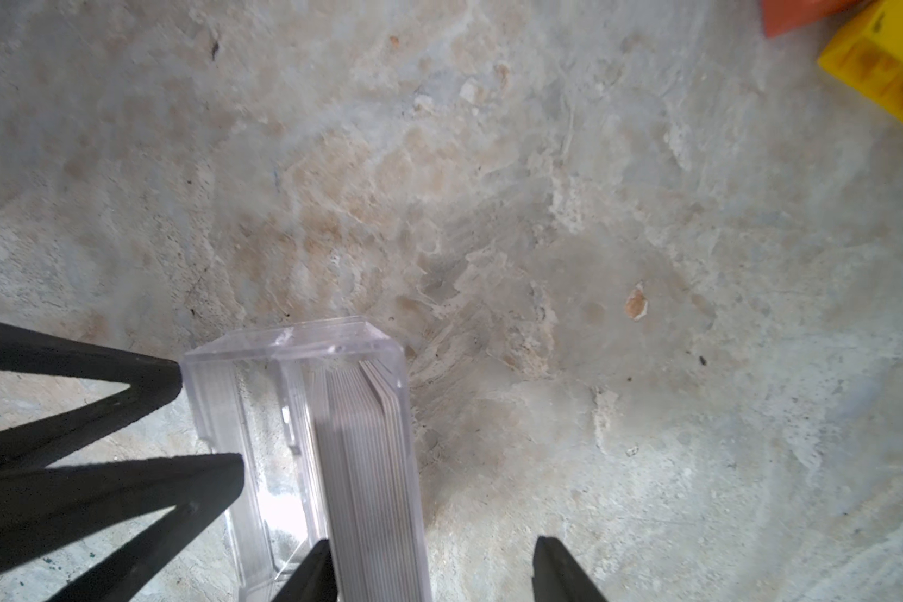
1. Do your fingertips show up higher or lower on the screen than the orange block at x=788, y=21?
lower
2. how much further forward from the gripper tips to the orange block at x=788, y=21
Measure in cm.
8.4 centimetres
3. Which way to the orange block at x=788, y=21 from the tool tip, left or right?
right
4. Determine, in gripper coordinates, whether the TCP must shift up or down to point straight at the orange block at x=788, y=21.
up
